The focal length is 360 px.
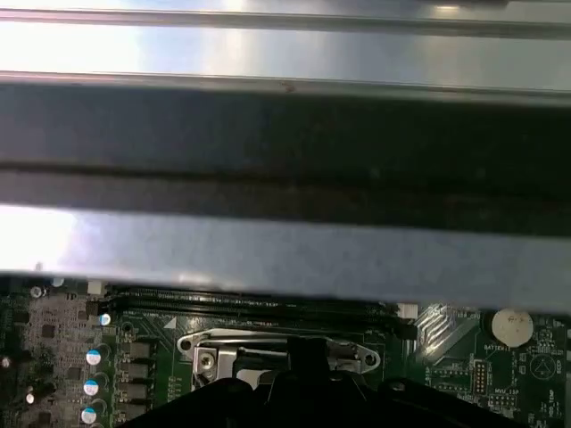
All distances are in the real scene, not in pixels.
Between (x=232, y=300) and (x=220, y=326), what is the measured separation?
0.049ft

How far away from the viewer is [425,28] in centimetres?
20.9

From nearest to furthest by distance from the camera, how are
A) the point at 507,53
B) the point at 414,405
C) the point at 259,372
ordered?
the point at 414,405 → the point at 259,372 → the point at 507,53

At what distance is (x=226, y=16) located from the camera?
21.5 centimetres

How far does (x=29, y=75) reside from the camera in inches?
8.64

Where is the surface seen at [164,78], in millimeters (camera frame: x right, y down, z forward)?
(-73, -86, 217)

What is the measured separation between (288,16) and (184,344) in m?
0.198

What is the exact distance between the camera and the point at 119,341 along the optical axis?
18.3cm

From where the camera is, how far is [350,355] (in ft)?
0.571

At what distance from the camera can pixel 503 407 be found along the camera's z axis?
17.3 cm

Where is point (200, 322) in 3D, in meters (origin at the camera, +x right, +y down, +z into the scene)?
(-0.043, 0.053, 0.181)

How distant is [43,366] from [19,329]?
0.078 ft

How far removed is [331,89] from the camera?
0.212 meters

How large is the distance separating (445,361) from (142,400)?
15.4 cm

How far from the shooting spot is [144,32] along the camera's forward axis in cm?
21.7

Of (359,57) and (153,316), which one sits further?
(359,57)

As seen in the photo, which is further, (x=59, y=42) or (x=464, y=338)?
(x=59, y=42)
